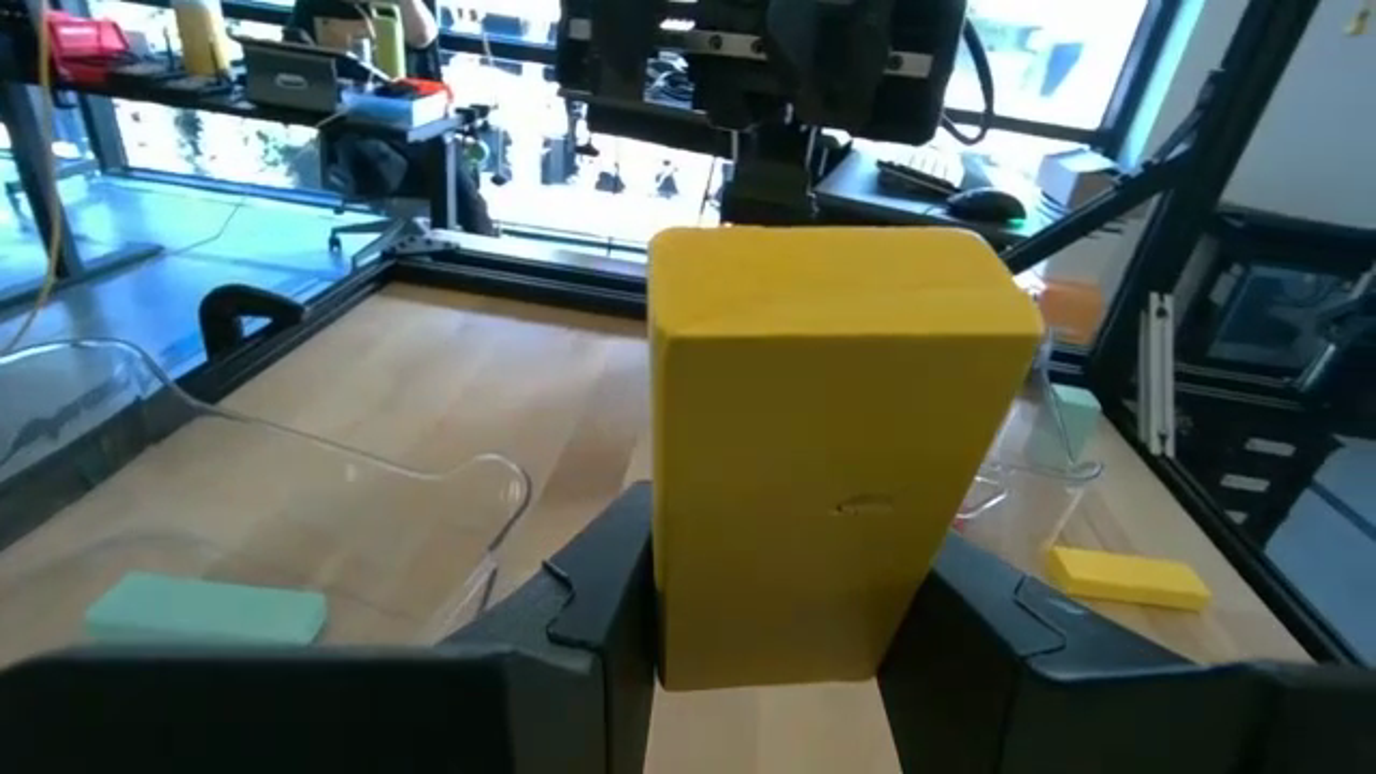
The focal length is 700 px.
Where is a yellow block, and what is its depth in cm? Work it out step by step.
Location: (828, 431)
Opposite edges: (655, 459), (986, 452)
Apparent size = √((986 - 655)² + (459 - 452)²) = 331 px
True size ≈ 3.4 cm
Depth = focal length × true size / apparent size = 700 × 3.4 / 331 = 7.2 cm
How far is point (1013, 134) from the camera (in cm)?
323.1
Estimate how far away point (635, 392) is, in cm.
59.2
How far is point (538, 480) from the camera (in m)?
0.47
